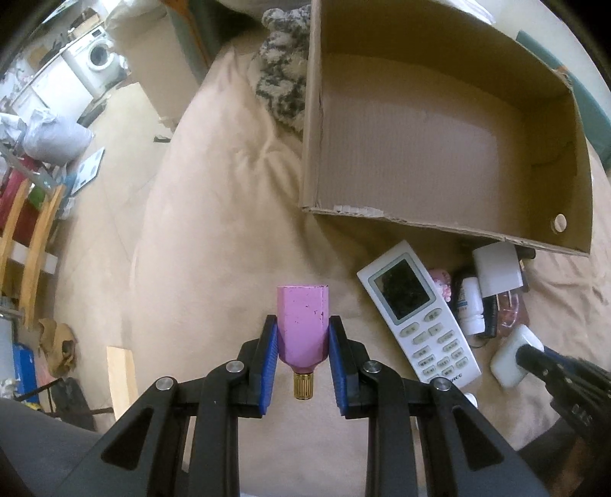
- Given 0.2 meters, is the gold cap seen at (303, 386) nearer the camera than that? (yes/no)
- yes
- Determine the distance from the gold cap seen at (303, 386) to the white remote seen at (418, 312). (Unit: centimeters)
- Somewhere around 11 centimeters.
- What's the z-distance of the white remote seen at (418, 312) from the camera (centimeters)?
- 16 centimeters, roughly.
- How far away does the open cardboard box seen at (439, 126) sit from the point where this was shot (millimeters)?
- It's about 175 millimeters away.
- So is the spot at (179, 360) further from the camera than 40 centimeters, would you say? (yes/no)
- no
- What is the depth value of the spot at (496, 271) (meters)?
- The spot at (496, 271) sits about 0.16 meters away.
